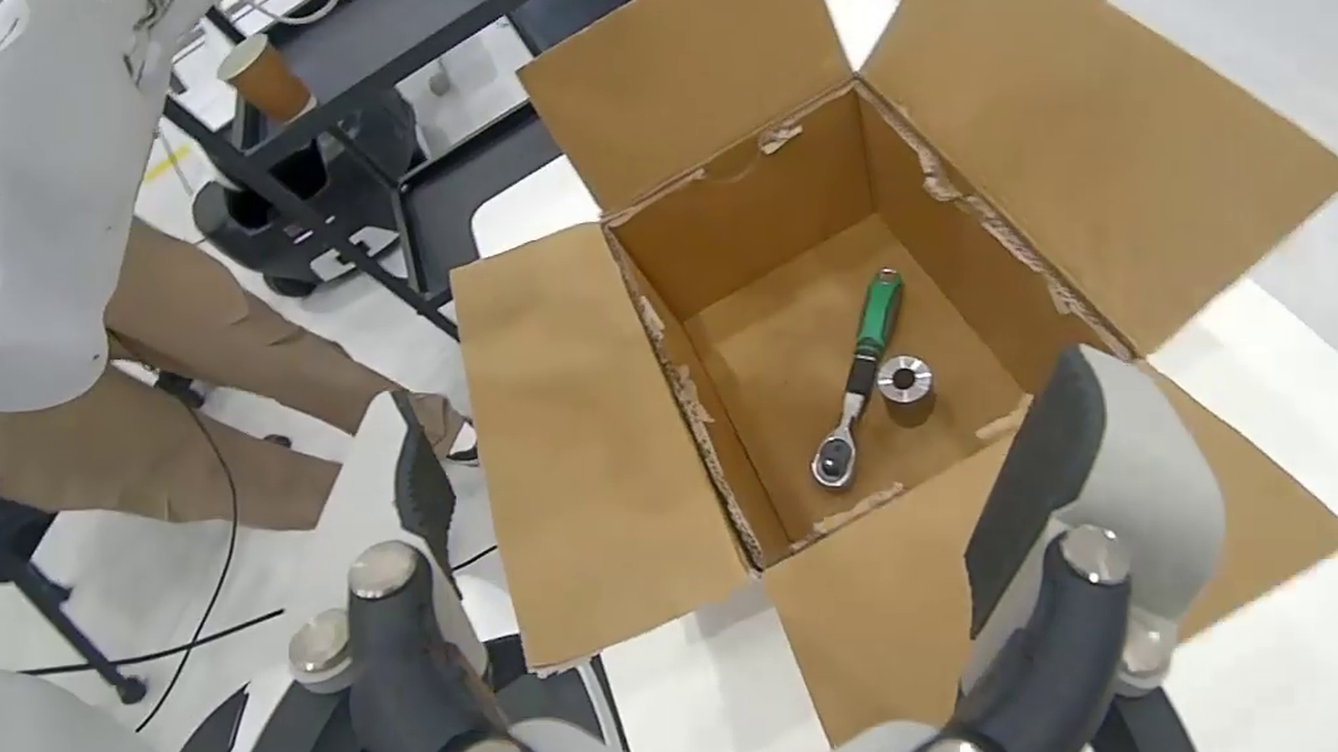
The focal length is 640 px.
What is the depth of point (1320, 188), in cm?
27.0
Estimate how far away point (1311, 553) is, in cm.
24.8
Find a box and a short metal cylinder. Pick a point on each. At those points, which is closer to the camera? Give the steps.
Box: at (1054, 176), depth ≈ 36.4 cm
Short metal cylinder: at (903, 378), depth ≈ 48.2 cm
Compare the depths: 36.4 < 48.2
Closer: box
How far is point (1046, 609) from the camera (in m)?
0.07
